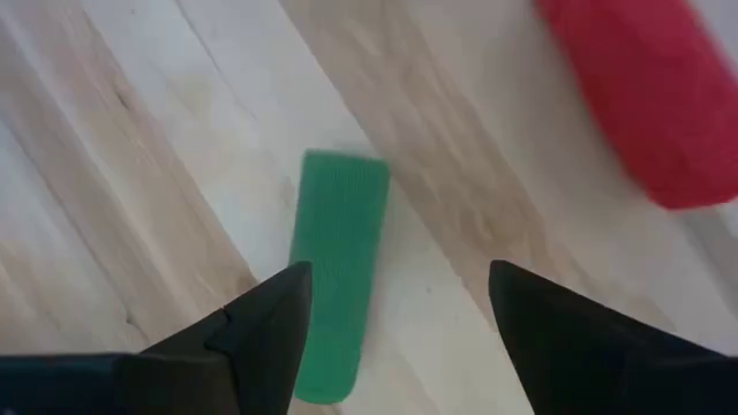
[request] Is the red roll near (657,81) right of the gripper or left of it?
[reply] Right
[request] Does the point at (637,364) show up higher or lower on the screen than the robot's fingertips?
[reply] Lower
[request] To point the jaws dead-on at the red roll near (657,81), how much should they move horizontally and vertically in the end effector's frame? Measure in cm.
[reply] Right 9 cm, then up 5 cm
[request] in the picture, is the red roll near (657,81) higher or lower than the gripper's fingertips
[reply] Higher
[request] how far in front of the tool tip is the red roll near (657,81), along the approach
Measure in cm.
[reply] ~4 cm
